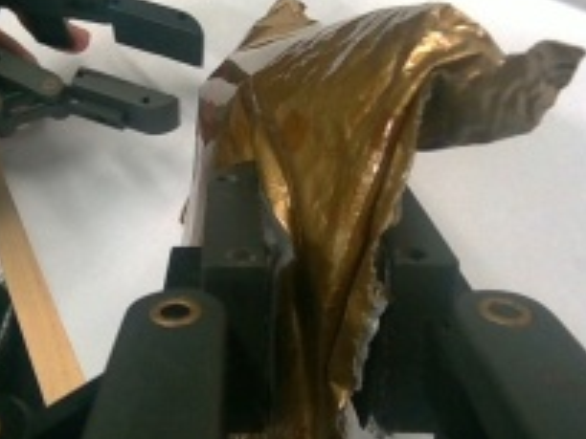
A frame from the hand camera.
What's the range from the camera to point (64,222)? [cm] Round it.

Point (64,222) sits about 29 cm away.

Depth estimate for point (38,208), please. [cm] Round it.

Close to 30 cm.

Tell me how far into the scene point (570,18) sits, measured from the camera. [cm] Round it.

The camera is 21 cm from point (570,18).

i need the depth for point (168,233)
[cm] Round it.

Somewhere near 26 cm.

distance camera point (219,35)
[cm] Round it.

Around 29 cm.

Need depth of point (314,428) from the camera. [cm] Round it.

About 9 cm.

Quick one: depth of point (90,251)? [cm] Round it.

Looks like 27 cm.

I need the actual distance from point (90,251) to point (314,428), not the on-screen one. [cm] Round it.

~21 cm

